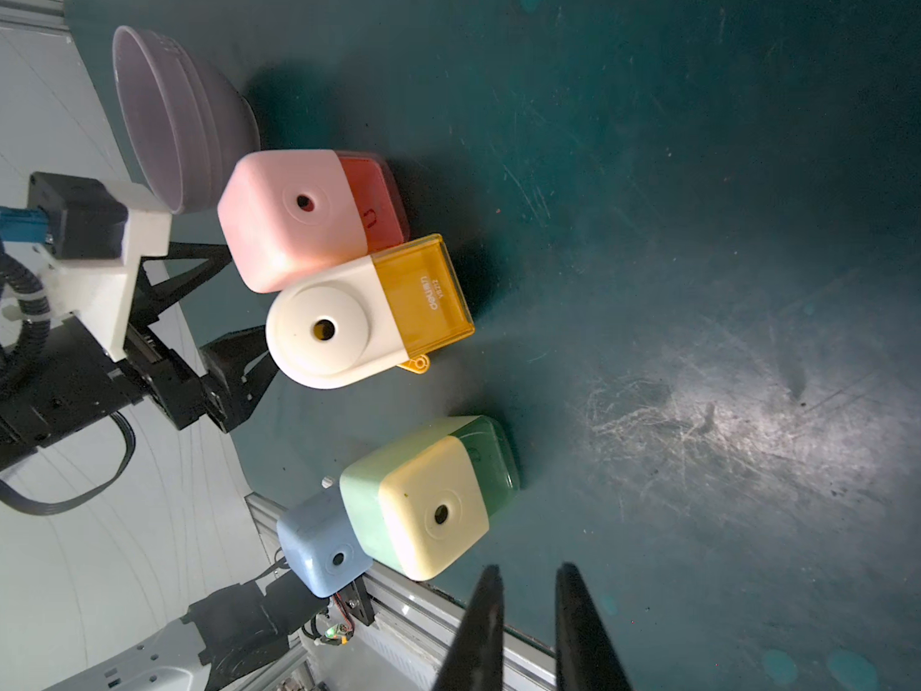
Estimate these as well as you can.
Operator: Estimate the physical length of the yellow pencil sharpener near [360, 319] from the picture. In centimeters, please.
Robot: About 8.4 cm.
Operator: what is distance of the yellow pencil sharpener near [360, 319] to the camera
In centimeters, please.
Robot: About 18.1 cm.
